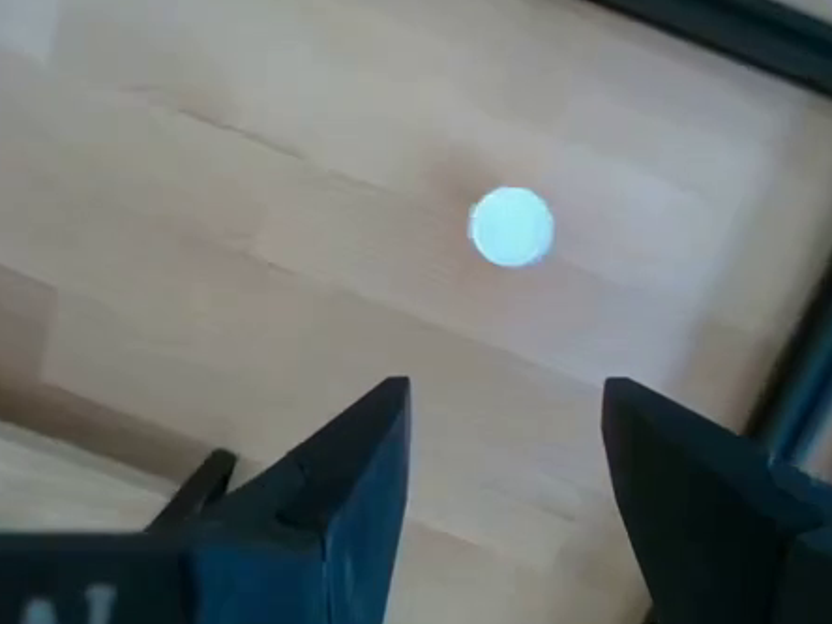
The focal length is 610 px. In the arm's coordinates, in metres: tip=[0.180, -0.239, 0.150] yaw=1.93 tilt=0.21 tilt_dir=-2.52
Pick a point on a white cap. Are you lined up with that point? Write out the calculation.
White cap: at (512, 223)
Spot straight below the gripper: (488, 282)
Offset right in the image ≈ 0.006 m
Offset up in the image ≈ 0.028 m
Image right, in the arm's axes = (cos(yaw), sin(yaw)) = (cos(1.93), sin(1.93)) = (-0.352, 0.936)
Image up, in the arm's axes = (-sin(yaw), cos(yaw)) = (-0.936, -0.352)
Move = offset right · image right + offset up · image up = 0.006 · (-0.352, 0.936) + 0.028 · (-0.936, -0.352) = (-0.028, -0.004) m
Goal = tip + move = (0.180, -0.239) + (-0.028, -0.004) = (0.152, -0.243) m
Length of the move = √((-0.028)² + (-0.004)²) = 0.028 m
Lined up (within 0.02 m)? 0.028 ≥ 0.02, so no
